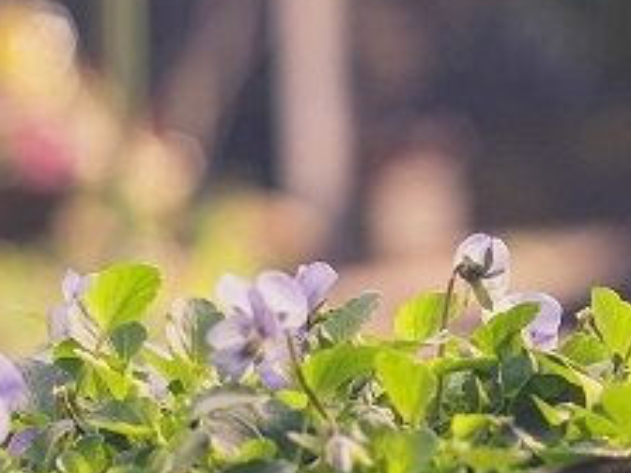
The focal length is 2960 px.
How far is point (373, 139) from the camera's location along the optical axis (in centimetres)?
1146

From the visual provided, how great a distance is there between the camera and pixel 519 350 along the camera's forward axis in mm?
1296

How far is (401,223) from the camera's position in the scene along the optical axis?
11.4 meters

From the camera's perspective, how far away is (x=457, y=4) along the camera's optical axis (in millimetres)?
11957

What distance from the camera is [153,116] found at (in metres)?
10.2

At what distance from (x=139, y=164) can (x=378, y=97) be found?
3.64 meters

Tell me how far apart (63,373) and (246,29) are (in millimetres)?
9822

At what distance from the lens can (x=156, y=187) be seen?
8306 mm

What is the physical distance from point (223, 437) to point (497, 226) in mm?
10617

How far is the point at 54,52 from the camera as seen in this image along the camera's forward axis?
9.07 meters

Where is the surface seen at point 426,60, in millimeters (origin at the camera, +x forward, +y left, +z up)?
(11934, -447, 709)

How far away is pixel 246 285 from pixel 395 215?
1014cm

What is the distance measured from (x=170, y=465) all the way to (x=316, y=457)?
9 centimetres

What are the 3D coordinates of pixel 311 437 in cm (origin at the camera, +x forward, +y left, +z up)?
(122, 0, -8)

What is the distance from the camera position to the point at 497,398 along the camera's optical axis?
128 centimetres

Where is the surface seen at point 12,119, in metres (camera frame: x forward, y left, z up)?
(8.14, 0.82, 0.32)

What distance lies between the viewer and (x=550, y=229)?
1196cm

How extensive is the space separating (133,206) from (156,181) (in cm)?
96
